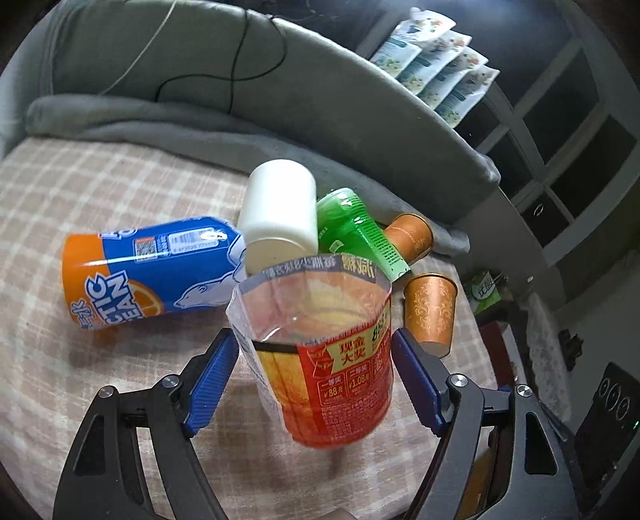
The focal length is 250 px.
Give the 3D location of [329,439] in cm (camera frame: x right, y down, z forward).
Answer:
(0.7, 8.3, 9.7)

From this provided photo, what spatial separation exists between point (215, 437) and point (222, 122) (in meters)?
0.326

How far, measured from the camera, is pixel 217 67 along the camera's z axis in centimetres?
20.6

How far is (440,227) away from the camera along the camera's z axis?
0.420 metres

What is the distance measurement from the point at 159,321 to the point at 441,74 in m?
0.629

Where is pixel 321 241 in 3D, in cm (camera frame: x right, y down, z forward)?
(0.7, -2.6, 26.2)

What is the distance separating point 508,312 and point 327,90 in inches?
38.45

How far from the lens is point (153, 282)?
0.117 m

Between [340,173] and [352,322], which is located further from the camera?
[340,173]

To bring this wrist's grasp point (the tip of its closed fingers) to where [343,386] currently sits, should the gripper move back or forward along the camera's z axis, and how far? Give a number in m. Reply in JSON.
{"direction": "back", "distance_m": 0.038}

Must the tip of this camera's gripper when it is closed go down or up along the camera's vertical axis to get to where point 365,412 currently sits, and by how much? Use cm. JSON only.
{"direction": "down", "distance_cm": 3.4}

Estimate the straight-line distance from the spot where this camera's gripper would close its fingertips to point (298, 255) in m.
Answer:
0.076

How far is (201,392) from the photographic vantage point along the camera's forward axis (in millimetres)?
73

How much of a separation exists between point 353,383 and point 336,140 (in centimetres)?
31.7

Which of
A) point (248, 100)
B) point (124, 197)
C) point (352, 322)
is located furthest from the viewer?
point (248, 100)

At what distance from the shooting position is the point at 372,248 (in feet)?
0.781

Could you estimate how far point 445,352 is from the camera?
0.759 ft

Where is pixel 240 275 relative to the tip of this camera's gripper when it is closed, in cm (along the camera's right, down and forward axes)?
(-4.9, -2.9, 2.5)

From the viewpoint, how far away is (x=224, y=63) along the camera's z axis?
0.203 m

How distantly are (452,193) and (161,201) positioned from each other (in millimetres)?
467

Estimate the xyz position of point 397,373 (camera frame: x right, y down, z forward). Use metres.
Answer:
(0.084, 0.111, 0.228)

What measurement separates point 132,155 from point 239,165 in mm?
140

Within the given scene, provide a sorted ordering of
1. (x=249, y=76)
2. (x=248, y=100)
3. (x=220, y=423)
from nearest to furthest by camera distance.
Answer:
(x=220, y=423)
(x=249, y=76)
(x=248, y=100)

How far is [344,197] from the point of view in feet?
0.817

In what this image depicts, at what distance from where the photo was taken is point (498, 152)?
3.532 ft

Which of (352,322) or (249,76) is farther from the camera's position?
(249,76)
